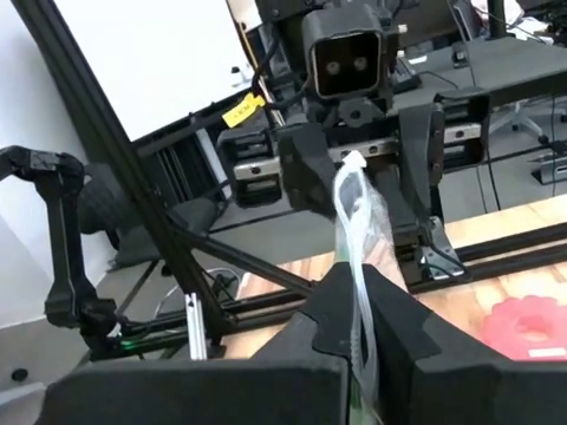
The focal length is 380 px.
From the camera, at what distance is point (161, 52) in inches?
105.00

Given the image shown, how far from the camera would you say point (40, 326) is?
8.590ft

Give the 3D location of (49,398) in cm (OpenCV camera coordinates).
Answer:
(-2.2, 1.8, 3.8)

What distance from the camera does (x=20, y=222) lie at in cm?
247.8

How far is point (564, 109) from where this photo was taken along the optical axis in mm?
2756

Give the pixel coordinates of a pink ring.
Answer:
(530, 325)

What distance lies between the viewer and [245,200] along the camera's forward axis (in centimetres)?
27.2

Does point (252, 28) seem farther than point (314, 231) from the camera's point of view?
Yes

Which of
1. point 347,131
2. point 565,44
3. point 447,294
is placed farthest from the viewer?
point 565,44

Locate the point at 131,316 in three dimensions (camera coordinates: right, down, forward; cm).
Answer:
(-89.7, 62.4, 235.8)

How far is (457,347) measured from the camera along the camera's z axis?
59 mm

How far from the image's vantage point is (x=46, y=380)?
2.054 meters

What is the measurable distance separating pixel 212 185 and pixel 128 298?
1047mm

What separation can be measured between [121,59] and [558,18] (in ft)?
8.558

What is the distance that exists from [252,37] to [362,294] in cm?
324.4

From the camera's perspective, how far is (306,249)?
2.349 meters

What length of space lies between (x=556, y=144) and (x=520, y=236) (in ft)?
7.394

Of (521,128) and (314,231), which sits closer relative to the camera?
(314,231)
